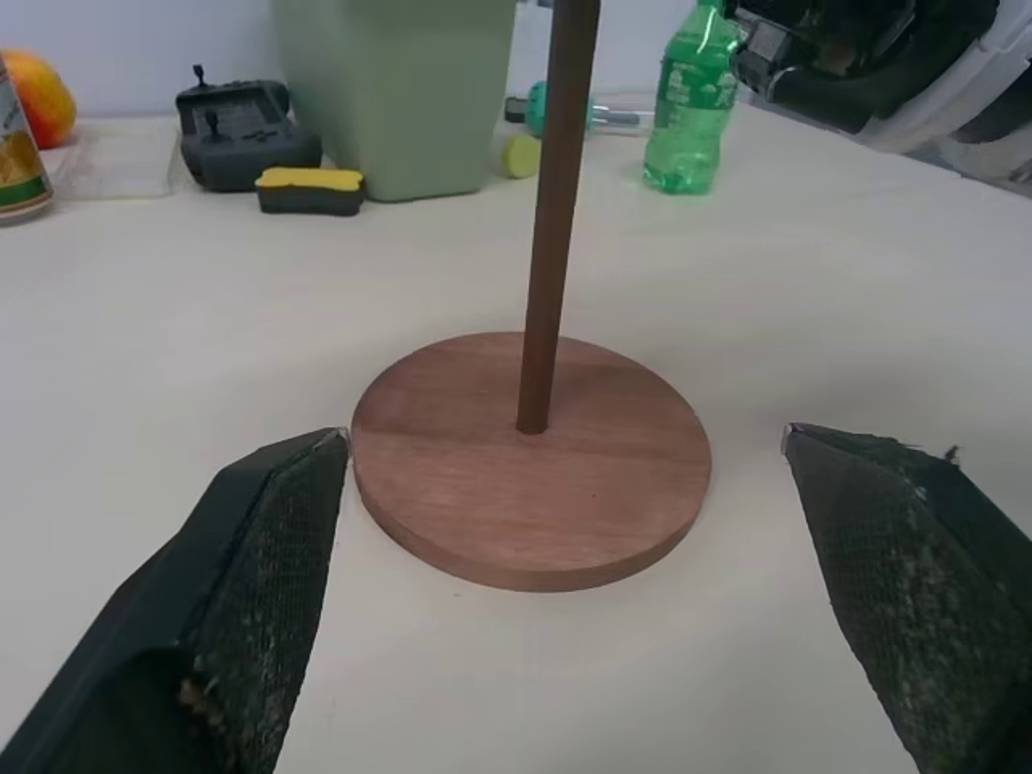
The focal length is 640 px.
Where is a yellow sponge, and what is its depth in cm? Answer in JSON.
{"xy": [312, 189], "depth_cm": 43.3}
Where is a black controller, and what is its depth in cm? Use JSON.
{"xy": [242, 129], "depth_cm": 47.6}
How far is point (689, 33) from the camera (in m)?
0.471
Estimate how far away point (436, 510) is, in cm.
21.2
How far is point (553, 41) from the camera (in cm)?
16.1
